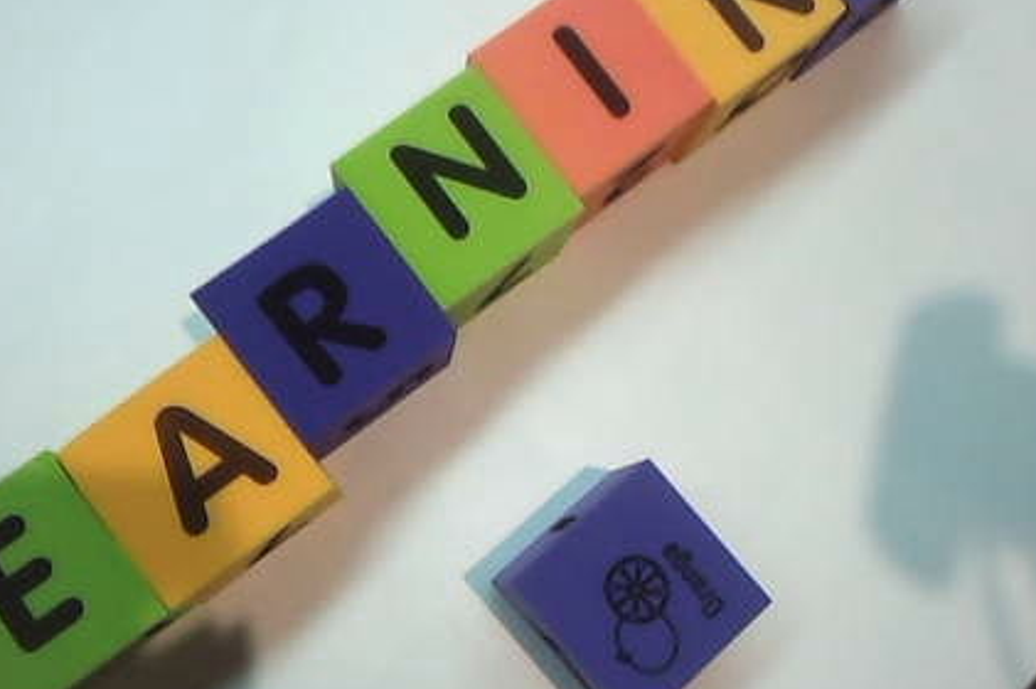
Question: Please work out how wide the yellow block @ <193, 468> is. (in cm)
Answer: 4.9 centimetres

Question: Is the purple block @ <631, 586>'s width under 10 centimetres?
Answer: yes

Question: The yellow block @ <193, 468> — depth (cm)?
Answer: 28.3 centimetres

